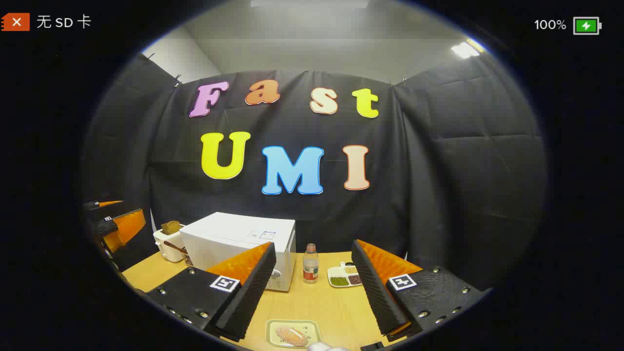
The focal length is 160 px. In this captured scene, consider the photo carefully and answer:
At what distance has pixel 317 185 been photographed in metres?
0.892

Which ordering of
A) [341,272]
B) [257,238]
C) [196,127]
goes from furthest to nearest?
[196,127] > [341,272] > [257,238]

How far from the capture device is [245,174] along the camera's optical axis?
835mm

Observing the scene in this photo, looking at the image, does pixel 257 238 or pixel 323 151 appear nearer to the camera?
pixel 257 238

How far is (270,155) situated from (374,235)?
0.856m

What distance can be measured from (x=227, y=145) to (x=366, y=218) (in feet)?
3.243

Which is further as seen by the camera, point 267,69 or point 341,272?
point 267,69

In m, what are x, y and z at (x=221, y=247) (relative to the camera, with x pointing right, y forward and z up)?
(-0.286, 0.385, -0.245)

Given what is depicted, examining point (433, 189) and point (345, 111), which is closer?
point (433, 189)

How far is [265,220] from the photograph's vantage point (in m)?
0.625

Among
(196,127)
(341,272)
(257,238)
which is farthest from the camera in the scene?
(196,127)

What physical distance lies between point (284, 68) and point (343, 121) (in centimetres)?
67.6

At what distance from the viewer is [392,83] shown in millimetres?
988

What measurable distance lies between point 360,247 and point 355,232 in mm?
863

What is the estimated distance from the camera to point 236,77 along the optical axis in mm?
804

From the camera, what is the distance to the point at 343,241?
0.897 m

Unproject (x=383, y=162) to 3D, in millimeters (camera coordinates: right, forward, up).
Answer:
(456, 921, 120)

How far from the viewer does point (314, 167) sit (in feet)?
2.922

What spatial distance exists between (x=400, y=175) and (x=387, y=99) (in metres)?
0.663

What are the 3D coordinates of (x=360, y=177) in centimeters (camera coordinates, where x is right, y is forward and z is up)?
(29.0, 91.3, 1.3)

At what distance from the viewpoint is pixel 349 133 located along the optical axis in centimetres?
91.5

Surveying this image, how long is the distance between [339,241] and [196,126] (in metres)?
1.268

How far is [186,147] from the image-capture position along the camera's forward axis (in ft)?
2.494
